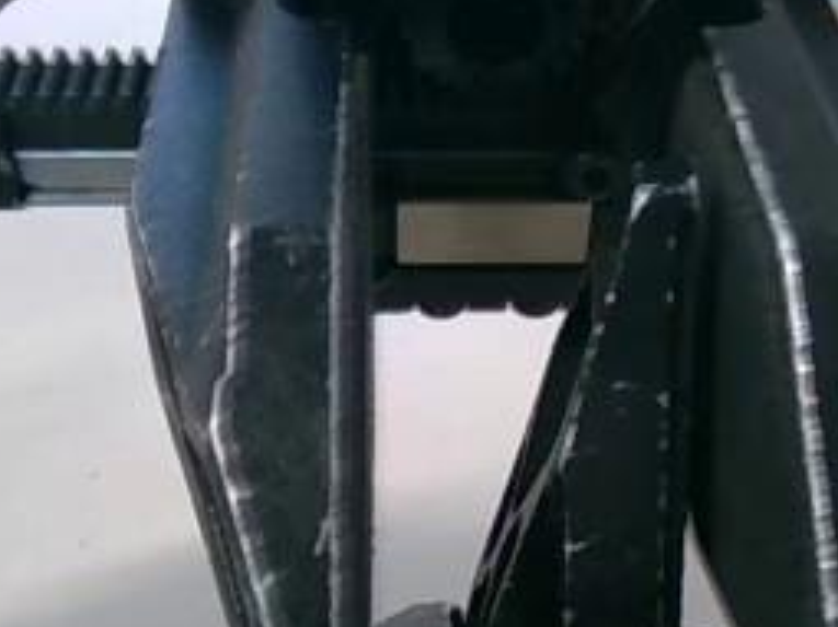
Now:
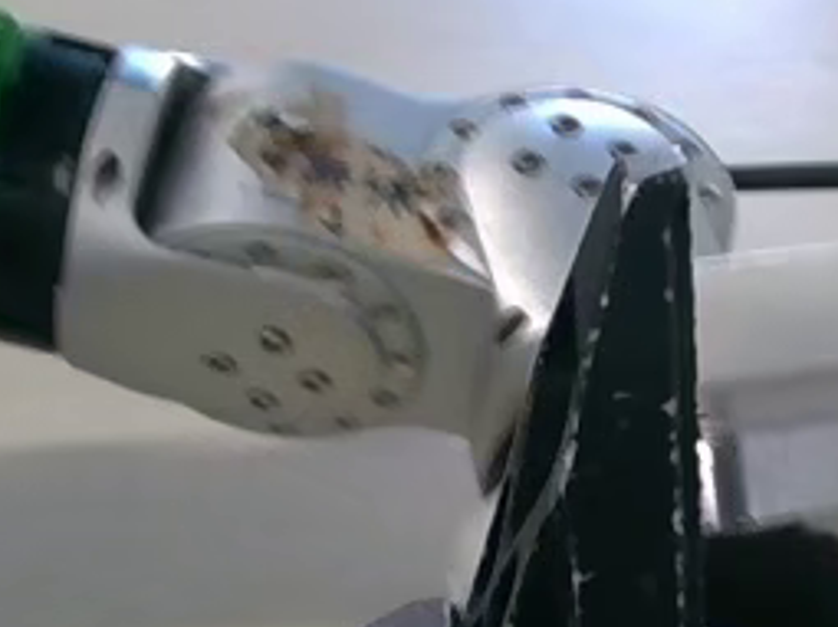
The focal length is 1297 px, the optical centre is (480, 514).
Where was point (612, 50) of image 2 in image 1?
hidden
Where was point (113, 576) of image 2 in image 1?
out of view
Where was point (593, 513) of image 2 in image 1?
on the gripper
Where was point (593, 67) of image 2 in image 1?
hidden
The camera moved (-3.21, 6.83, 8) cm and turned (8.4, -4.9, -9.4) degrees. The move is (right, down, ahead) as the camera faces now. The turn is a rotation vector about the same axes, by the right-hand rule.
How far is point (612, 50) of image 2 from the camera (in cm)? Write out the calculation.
Same point in image 1: hidden, so can't triangulate
Estimated depth ≈ 47.5 cm
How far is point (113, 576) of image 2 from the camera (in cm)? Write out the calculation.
Same point in image 1: out of view, so can't triangulate
Estimated depth ≈ 27.1 cm
